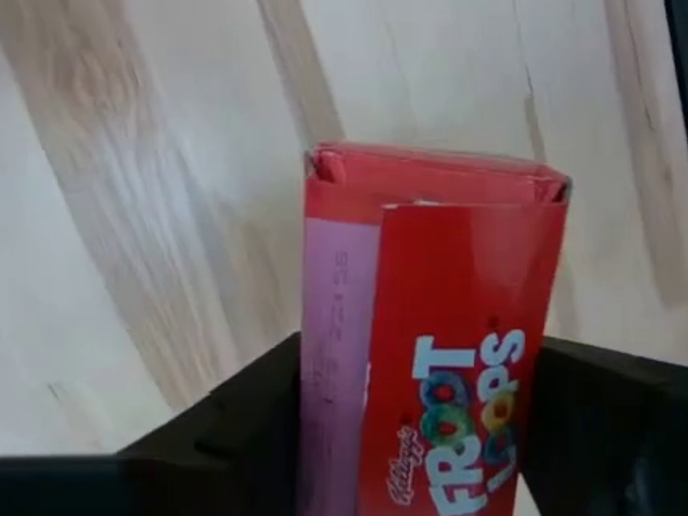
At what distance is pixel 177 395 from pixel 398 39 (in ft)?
0.543

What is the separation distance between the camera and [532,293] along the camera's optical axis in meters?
0.073

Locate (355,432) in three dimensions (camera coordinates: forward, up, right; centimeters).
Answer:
(7.6, -2.6, 0.2)

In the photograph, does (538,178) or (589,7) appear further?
(589,7)

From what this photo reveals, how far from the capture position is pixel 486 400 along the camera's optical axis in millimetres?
76

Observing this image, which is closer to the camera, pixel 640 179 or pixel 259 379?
pixel 259 379

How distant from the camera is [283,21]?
7.50 inches

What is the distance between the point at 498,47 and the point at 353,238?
0.158m

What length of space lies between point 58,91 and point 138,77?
30mm

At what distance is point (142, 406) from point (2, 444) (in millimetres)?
59

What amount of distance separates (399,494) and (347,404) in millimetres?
17

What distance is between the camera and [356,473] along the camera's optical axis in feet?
0.254

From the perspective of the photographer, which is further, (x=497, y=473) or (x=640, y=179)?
(x=640, y=179)

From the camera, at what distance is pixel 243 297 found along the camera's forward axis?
20.7 cm

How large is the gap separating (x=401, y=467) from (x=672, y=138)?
0.193 m

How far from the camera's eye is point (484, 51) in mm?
195

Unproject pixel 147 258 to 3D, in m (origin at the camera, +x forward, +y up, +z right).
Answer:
(0.203, 0.000, -0.077)

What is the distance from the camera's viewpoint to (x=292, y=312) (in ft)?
0.688

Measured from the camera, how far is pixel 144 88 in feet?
0.630

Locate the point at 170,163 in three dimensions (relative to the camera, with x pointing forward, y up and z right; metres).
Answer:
(0.197, 0.036, -0.066)

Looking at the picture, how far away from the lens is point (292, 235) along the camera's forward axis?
8.01 inches
